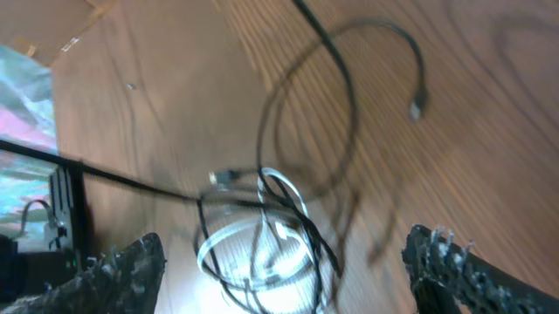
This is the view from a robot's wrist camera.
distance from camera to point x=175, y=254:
390 mm
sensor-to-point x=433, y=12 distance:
327 mm
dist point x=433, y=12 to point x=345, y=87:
131 mm
